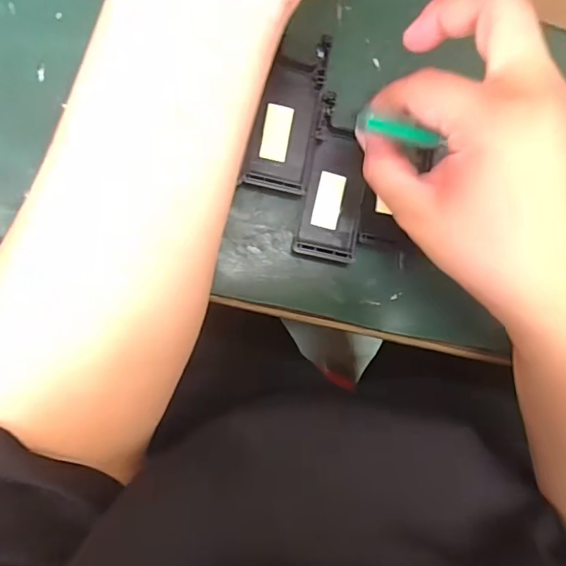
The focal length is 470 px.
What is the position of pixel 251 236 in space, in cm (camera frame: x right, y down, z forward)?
(-2.0, -2.9, 29.4)

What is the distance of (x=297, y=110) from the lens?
30.1cm

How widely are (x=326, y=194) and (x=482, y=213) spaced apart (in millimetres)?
115

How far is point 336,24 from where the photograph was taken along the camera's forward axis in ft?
1.023

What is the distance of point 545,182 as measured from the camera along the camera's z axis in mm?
199

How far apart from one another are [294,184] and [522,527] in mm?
231

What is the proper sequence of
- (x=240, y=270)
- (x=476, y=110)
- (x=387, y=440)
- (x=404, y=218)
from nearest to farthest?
(x=476, y=110), (x=404, y=218), (x=240, y=270), (x=387, y=440)

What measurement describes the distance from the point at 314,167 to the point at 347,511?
0.213 meters

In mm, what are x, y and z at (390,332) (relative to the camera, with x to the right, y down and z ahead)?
(68, 32, 301)

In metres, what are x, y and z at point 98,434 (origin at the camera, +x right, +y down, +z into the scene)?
(-0.097, 0.079, 0.249)

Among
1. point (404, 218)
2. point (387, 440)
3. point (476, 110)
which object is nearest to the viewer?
point (476, 110)

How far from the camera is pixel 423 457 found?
338mm

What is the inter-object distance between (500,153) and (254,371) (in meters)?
0.278

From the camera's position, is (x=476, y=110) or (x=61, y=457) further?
(x=61, y=457)

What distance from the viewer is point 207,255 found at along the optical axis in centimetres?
24.1

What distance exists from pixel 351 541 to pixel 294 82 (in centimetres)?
27.5

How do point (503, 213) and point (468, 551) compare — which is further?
point (468, 551)

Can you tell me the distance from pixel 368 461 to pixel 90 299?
0.224 m

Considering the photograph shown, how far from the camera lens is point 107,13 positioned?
18.0 centimetres

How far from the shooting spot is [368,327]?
0.986 ft

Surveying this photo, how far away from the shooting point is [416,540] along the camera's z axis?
10.30 inches

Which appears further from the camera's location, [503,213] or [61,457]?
[61,457]

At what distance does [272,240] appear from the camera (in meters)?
0.296
